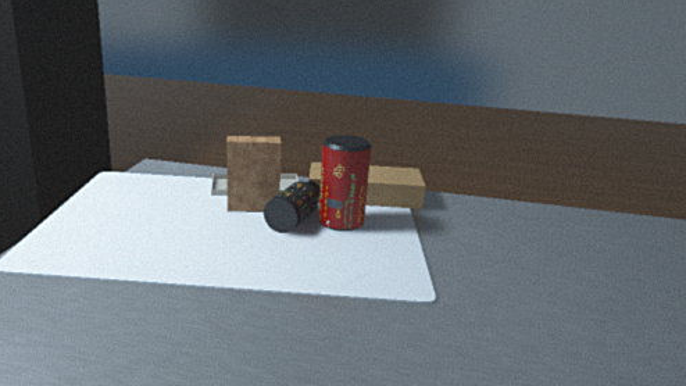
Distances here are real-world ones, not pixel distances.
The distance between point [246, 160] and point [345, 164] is 14.7 cm.
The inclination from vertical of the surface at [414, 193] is 0 deg.
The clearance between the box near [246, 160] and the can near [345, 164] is 6.1 cm.
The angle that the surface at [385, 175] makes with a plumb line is 90 deg.
